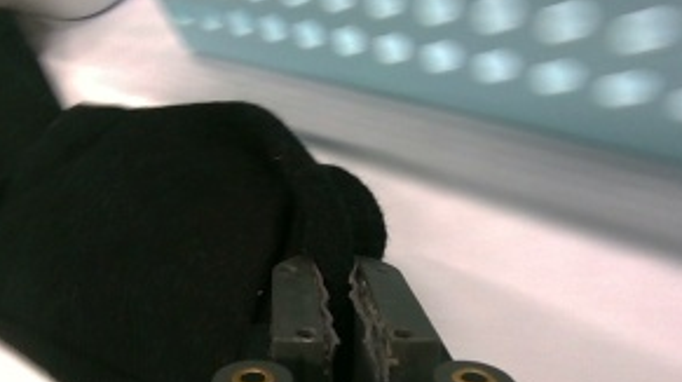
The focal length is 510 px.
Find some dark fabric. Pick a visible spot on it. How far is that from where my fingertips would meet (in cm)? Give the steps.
Where the fingertips would meet: at (327, 294), depth ≈ 11.2 cm
Dark fabric: at (92, 223), depth ≈ 16.1 cm
Ahead = object depth - fingertip depth = 16.1 - 11.2 = 4.9 cm
Right of the fingertips ≈ -7.0 cm
Down from the fingertips ≈ -1.9 cm
Distance = √(ahead² + right² + down²) = √(4.9² + (-7.0)² + (-1.9)²) = 8.8 cm
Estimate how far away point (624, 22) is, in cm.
10.3
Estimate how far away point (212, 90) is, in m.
0.197
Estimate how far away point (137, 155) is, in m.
0.172
